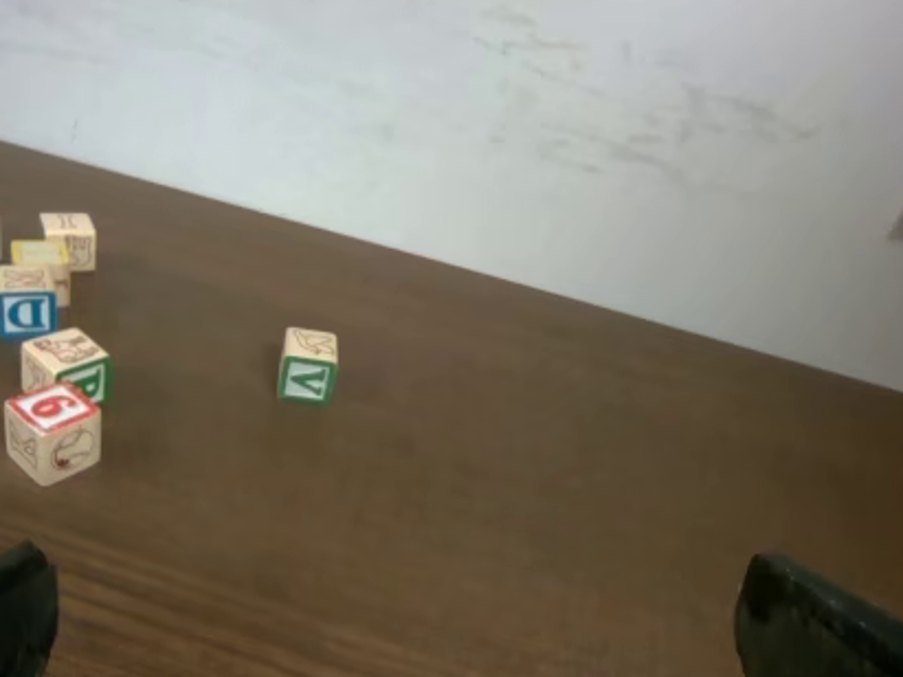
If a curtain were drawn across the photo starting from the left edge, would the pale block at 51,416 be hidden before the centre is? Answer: yes
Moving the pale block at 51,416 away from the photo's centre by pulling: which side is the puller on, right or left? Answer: left
